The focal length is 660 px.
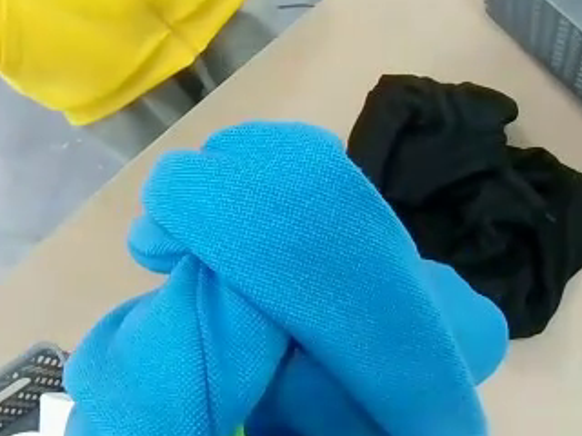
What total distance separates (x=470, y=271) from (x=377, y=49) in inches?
10.93

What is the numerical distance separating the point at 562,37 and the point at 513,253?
0.209 m

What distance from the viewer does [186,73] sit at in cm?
97.2

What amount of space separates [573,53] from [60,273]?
605 millimetres

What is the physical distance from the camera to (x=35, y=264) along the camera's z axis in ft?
2.445

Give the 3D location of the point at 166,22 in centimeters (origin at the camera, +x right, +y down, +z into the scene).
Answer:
(-15.8, -25.5, 81.8)

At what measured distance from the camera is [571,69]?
61.1 centimetres

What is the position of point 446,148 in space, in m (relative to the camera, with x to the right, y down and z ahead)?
(0.132, -0.059, 0.547)

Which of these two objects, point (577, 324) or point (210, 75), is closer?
point (577, 324)

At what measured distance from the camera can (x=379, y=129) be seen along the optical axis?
584 millimetres

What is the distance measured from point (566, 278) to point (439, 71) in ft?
0.839

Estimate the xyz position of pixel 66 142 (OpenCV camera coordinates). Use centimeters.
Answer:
(-65.1, -22.2, 183.4)

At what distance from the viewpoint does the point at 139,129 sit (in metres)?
0.986

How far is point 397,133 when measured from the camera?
56.6 centimetres

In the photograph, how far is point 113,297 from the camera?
2.331 feet

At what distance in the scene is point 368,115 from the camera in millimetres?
602

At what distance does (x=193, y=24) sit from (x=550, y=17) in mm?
478

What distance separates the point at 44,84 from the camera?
81.4cm

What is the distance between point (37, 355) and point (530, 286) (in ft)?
1.511
